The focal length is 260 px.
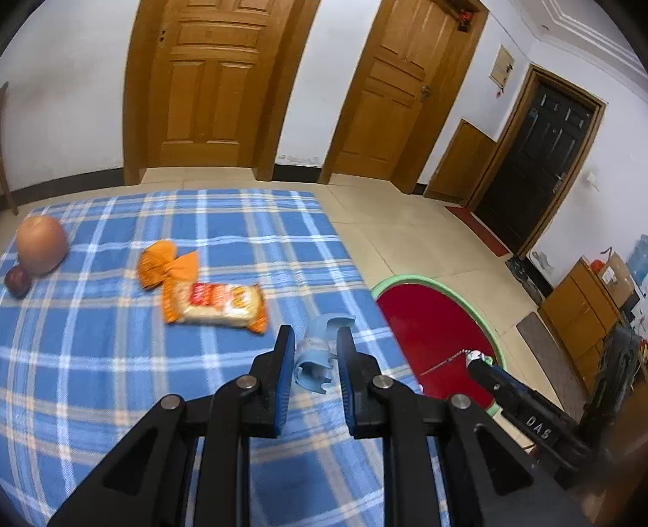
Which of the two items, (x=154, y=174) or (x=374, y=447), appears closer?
(x=374, y=447)

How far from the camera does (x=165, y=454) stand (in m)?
0.039

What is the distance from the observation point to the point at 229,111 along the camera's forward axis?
4.401 feet

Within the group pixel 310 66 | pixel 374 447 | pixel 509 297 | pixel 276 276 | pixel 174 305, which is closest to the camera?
pixel 374 447

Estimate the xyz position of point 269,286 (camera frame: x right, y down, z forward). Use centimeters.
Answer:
(-5.6, 2.3, 26.1)

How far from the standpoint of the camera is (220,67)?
1.100 metres

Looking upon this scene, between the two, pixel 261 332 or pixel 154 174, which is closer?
pixel 261 332

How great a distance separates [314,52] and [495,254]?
7.015 ft

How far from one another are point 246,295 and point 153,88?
64.42 inches

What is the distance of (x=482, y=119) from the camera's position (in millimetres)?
1810

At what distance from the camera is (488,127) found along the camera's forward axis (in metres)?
1.903

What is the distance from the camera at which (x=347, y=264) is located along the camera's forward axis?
0.319 meters

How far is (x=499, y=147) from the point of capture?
6.686 feet

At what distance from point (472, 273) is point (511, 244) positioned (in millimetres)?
1176

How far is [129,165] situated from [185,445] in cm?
166.0

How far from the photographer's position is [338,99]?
1.355m

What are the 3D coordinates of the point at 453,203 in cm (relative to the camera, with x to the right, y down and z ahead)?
(144.3, -66.8, 254.1)

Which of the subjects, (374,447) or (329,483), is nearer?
(329,483)

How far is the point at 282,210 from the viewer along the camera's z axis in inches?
14.33

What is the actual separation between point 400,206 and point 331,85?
3.492 feet

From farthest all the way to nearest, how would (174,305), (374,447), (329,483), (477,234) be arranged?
(477,234) > (174,305) > (374,447) > (329,483)

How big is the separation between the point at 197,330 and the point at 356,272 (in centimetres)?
19.6

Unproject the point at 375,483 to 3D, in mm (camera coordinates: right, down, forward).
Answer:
(42, 172, 142)
